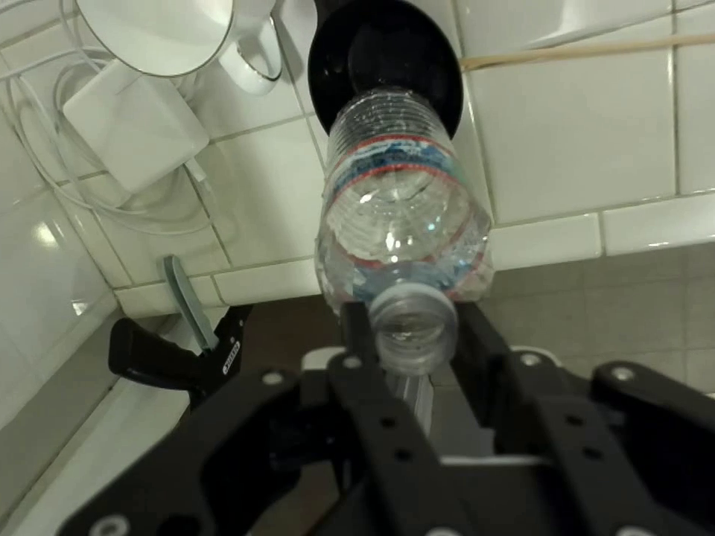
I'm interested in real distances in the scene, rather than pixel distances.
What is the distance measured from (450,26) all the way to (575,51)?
73 mm

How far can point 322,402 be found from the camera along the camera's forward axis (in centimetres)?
11.9

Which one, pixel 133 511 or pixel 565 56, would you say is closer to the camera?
pixel 133 511

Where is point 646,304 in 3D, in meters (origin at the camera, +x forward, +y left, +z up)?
(1.491, -0.749, -0.097)

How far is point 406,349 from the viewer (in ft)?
0.55

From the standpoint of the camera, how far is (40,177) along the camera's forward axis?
440mm

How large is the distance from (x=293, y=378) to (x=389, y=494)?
1.78 inches

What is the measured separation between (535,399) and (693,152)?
0.984 feet

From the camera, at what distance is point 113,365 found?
0.39 meters

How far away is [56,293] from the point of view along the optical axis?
17.56 inches

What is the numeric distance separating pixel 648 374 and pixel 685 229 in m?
0.29

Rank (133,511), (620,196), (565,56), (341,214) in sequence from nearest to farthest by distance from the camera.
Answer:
(133,511)
(341,214)
(565,56)
(620,196)

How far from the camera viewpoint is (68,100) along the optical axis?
35.9 cm

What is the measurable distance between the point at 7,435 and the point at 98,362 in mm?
106

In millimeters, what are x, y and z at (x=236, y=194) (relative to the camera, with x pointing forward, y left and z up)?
(422, 95, 58)

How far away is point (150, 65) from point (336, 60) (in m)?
0.11

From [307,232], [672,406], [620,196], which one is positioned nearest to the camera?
[672,406]

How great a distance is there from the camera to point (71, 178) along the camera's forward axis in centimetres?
43.0

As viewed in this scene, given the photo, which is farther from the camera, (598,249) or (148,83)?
(598,249)

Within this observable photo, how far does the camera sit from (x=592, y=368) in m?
1.65

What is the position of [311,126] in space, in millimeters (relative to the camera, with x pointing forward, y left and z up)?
(380, 32, 99)

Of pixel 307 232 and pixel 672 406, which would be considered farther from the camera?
pixel 307 232

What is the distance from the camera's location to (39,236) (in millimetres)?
433
